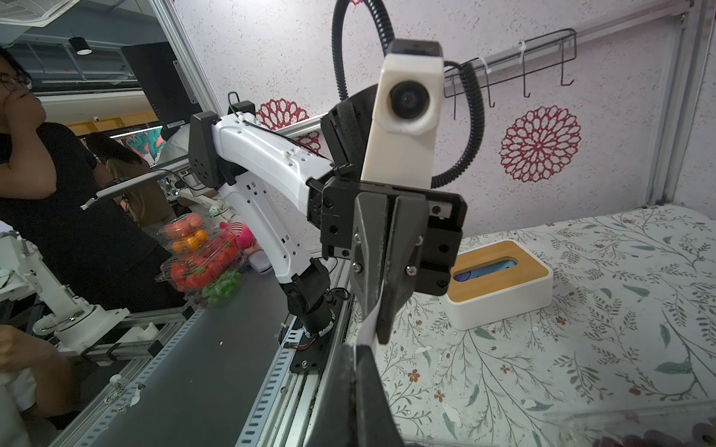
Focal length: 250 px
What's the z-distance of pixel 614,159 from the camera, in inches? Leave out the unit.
23

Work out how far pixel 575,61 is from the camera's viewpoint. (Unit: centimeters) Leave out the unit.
52

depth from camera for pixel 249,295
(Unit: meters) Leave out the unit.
0.75

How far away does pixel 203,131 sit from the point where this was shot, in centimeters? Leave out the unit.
36

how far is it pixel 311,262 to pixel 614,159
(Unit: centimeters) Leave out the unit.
74

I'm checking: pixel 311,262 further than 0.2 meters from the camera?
yep

